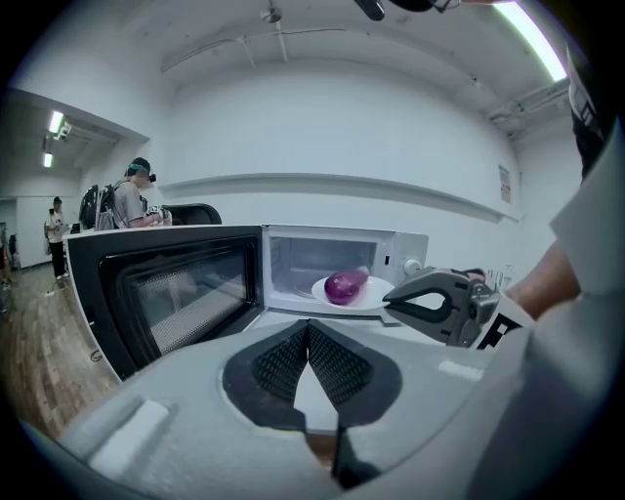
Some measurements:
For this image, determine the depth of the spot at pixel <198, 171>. It's about 1333 millimetres away.
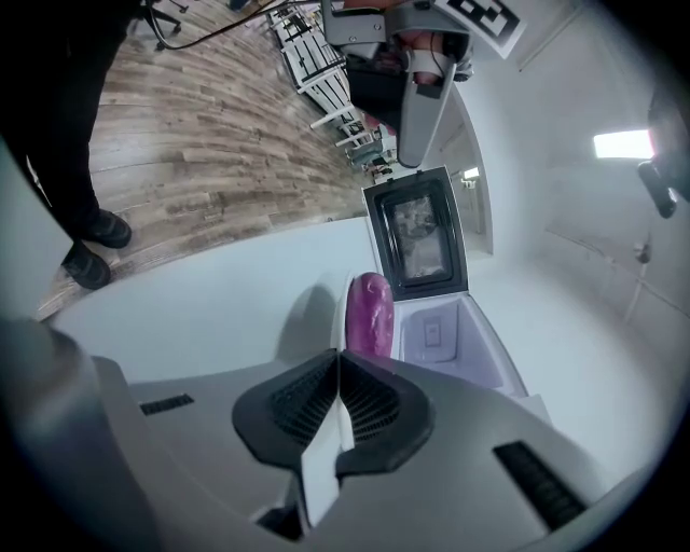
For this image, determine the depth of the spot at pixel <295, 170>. It's about 1532 millimetres away.
